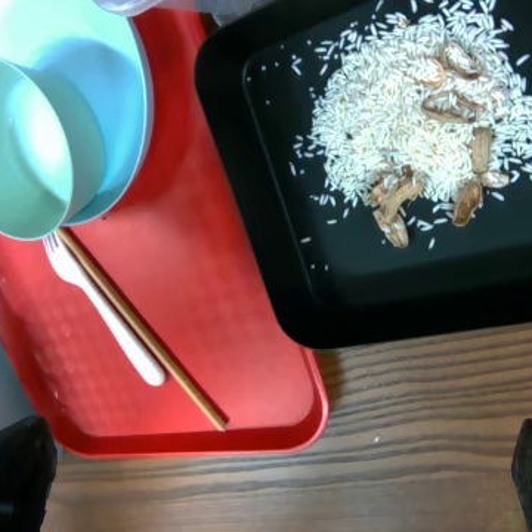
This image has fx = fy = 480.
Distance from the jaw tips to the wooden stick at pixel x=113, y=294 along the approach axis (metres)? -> Estimated 0.262 m.
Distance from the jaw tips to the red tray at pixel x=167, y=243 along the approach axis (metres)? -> Estimated 0.252 m.
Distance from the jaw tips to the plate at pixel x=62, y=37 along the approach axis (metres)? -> Estimated 0.280 m.
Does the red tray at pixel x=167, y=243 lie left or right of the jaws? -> Left, as far as I can tell.
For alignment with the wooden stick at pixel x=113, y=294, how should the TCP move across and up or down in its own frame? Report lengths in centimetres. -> You'd move 13.7 cm left and 10.7 cm down.
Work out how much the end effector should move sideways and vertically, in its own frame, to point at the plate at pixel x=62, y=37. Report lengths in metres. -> To line the gripper up with the plate at pixel x=62, y=37 in its own frame, it should move 0.150 m left and 0.077 m up.
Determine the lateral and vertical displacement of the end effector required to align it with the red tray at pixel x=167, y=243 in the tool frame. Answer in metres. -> The gripper should go 0.086 m left and 0.059 m down.
